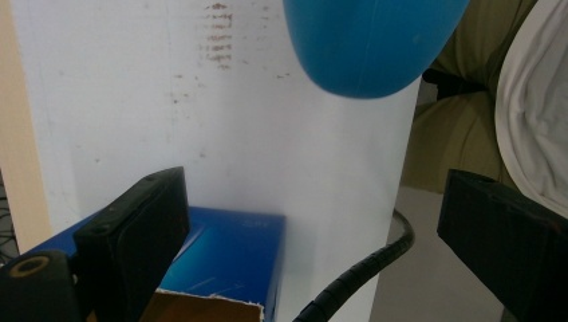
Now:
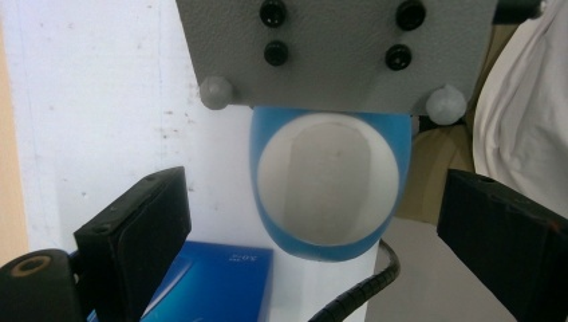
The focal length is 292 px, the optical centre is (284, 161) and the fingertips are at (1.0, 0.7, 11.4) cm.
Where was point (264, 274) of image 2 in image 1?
[276, 243]
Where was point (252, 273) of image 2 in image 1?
[264, 241]
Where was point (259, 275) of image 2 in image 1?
[270, 244]
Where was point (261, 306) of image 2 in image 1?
[273, 273]
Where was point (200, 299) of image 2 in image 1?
[213, 261]
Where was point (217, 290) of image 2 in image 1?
[230, 253]
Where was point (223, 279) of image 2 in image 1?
[235, 243]
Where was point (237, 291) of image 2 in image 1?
[250, 255]
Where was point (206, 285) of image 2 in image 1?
[219, 248]
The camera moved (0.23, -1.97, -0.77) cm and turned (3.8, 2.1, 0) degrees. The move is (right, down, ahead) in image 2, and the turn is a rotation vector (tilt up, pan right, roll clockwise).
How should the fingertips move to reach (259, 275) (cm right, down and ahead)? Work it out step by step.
In image 1: (270, 244)
Lens distortion: small
Without the rotation = (270, 244) rotated by (-3.8, -2.1, 0) degrees = (259, 266)
Shift in y = 266 - 275 = -9 px, too small to triangulate
Depth ≈ 34.0 cm
Right of the camera = (x - centre x) · depth / focal length = (259 - 284) · 34.0 / 292 = -2.9 cm
Down from the camera = (y - centre y) · depth / focal length = (275 - 161) · 34.0 / 292 = 13.3 cm
From the fingertips = (right, down, depth) - fingertips = (-2.9, 13.3, 34.0) - (1.0, 0.7, 11.4) = (-3.9, 12.6, 22.6) cm
Between the fingers? no
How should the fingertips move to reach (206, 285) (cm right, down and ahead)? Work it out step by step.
In image 1: (219, 248)
Lens distortion: small
Without the rotation = (219, 248) rotated by (-3.8, -2.1, 0) degrees = (206, 270)
Shift in y = 270 - 285 = -15 px
Pixels from centre = 270 - 161 = 109 px
Depth = (focal length · move down - pixels from centre · move ahead) / shift = (292 · (-1.97) - 109 · (-0.77)) / (-15) = (-575.24 - (-83.93)) / (-15) = -491.31 / (-15) = 32.8 cm
Right of the camera = (x - centre x) · depth / focal length = (206 - 284) · 32.8 / 292 = -8.8 cm
Down from the camera = (y - centre y) · depth / focal length = (285 - 161) · 32.8 / 292 = 13.9 cm
From the fingertips = (right, down, depth) - fingertips = (-8.8, 13.9, 32.8) - (1.0, 0.7, 11.4) = (-9.8, 13.2, 21.4) cm
Between the fingers? no
